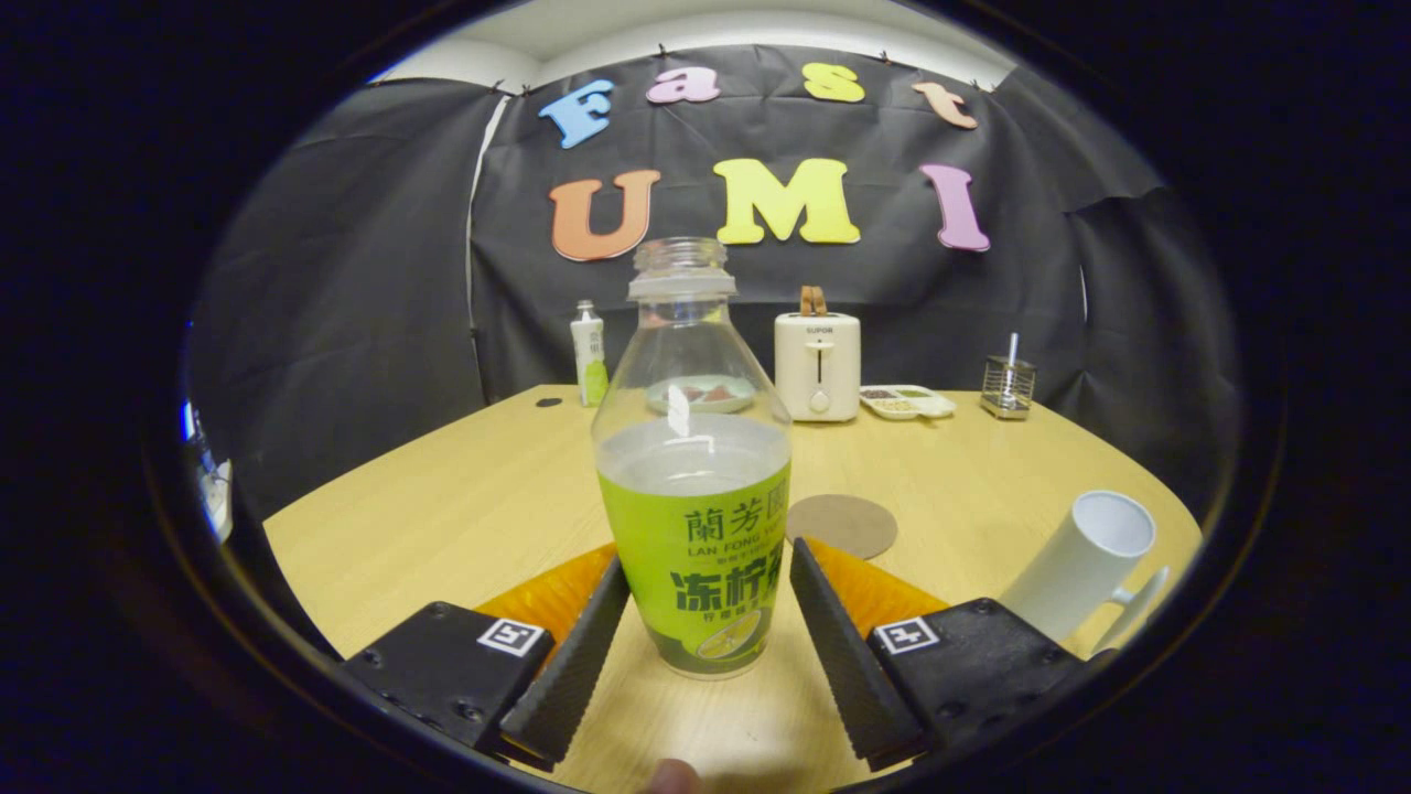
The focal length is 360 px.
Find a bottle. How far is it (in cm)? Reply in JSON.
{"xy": [692, 415], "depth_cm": 9.0}
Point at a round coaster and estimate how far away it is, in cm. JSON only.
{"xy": [850, 522], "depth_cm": 24.8}
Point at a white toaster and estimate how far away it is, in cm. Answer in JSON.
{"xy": [816, 340], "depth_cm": 45.0}
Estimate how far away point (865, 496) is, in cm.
28.6
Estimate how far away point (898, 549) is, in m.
0.205
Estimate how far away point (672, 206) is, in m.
0.709
